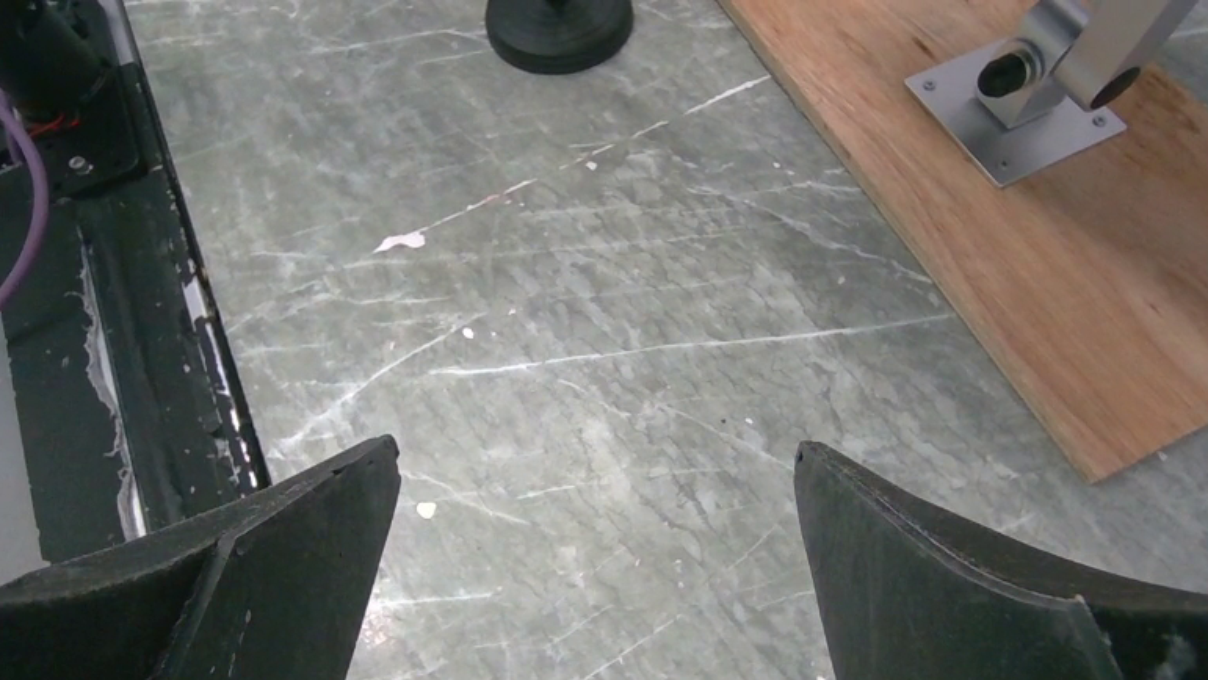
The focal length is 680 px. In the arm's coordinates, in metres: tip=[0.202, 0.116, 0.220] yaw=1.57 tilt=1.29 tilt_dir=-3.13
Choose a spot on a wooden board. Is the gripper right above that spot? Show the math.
Wooden board: at (1095, 265)
Going straight down, the gripper lands at: (628, 582)
Offset right in the image ~ 0.273 m
Offset up in the image ~ 0.172 m
Image right, in the arm's axes = (cos(yaw), sin(yaw)) = (cos(1.57), sin(1.57)) = (0.001, 1.000)
Image up, in the arm's axes = (-sin(yaw), cos(yaw)) = (-1.000, 0.001)
Move = offset right * image right + offset up * image up = 0.273 * (0.001, 1.000) + 0.172 * (-1.000, 0.001) = (-0.172, 0.273) m
Target = tip + move = (0.202, 0.116) + (-0.172, 0.273) = (0.030, 0.389) m
Length of the move = sqrt((-0.172)**2 + 0.273**2) = 0.323 m
Lined up (within 0.02 m)? 0.323 >= 0.02, so no
